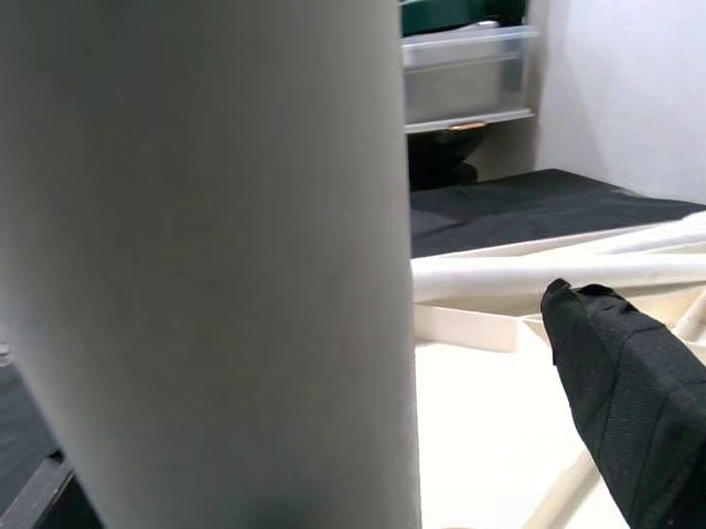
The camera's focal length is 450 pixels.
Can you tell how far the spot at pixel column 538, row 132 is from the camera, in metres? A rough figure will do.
0.82 m
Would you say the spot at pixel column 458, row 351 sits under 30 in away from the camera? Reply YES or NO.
YES
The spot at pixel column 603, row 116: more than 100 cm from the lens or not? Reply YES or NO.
NO
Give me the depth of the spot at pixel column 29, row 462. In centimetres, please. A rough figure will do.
29 cm
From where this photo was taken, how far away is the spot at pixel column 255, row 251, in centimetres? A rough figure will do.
5 cm
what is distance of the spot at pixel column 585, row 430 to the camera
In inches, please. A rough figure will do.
3 in
